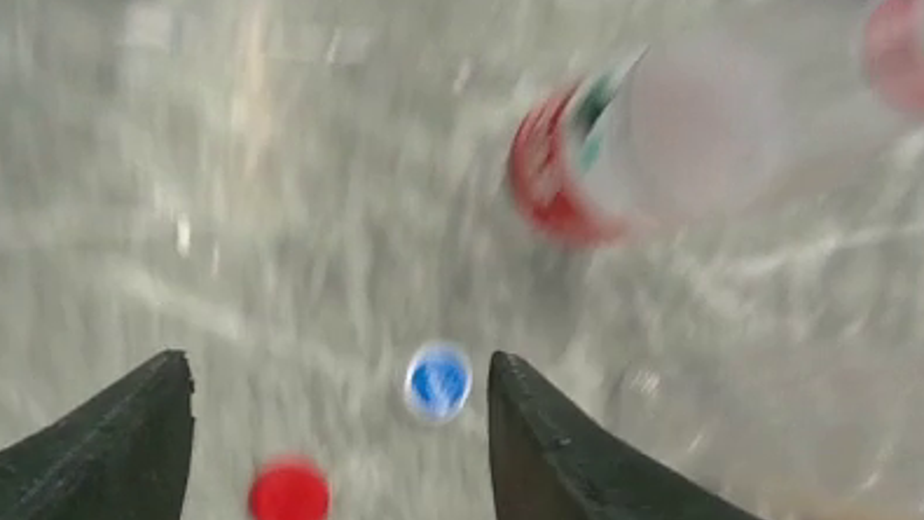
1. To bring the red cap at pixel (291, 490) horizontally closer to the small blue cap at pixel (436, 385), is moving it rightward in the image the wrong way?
No
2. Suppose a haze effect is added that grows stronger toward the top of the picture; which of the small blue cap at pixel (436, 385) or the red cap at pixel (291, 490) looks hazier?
The small blue cap
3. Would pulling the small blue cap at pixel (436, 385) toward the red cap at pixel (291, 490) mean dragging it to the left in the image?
Yes
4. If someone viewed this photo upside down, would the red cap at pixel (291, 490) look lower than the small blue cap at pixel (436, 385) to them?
No
